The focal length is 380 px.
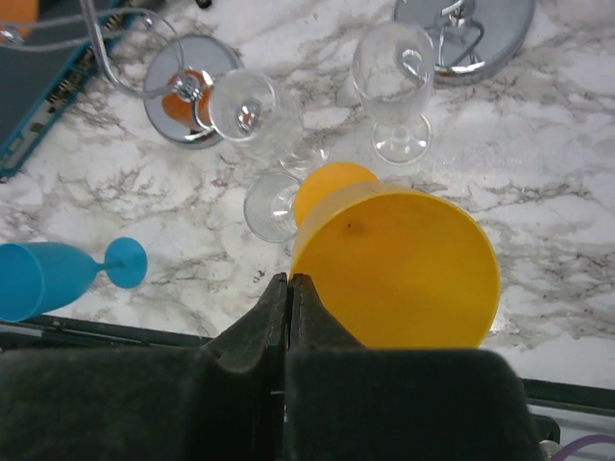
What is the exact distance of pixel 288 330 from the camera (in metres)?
0.096

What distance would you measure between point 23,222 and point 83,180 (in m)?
0.135

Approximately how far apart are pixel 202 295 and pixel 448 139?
36.8 centimetres

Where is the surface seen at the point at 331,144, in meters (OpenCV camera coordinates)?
(0.025, -0.109, 0.461)

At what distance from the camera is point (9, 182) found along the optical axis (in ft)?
1.953

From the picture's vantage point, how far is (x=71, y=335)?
573mm

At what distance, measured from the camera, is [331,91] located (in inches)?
18.09

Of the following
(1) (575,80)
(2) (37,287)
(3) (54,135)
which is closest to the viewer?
(1) (575,80)

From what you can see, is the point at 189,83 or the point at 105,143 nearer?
the point at 189,83

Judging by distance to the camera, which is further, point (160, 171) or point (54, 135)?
point (54, 135)

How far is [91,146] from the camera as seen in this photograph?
552mm

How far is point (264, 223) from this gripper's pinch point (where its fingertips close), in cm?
23.8

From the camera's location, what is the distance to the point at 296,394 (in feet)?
0.105

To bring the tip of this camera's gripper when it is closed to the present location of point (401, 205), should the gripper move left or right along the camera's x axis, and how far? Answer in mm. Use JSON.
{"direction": "right", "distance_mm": 47}

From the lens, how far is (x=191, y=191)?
1.678 feet

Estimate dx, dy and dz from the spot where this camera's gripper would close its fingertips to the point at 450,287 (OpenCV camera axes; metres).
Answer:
(0.069, 0.005, 0.022)

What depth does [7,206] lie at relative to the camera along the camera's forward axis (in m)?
0.598

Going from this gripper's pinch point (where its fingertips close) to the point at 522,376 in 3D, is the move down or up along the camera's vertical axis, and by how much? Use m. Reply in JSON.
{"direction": "down", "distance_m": 0.140}

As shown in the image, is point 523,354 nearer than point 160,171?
Yes

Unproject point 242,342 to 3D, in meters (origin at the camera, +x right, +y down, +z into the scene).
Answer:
(-0.015, 0.024, 0.083)

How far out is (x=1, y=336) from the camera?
0.602 m

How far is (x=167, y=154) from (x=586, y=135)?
0.505 m

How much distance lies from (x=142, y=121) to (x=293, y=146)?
291 mm

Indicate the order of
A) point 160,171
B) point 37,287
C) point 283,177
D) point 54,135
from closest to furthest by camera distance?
point 283,177 → point 37,287 → point 160,171 → point 54,135

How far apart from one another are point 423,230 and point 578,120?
34.0 cm

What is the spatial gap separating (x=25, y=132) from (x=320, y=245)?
1.894 feet

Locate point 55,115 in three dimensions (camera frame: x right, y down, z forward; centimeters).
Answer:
(-38.3, -17.6, 55.8)
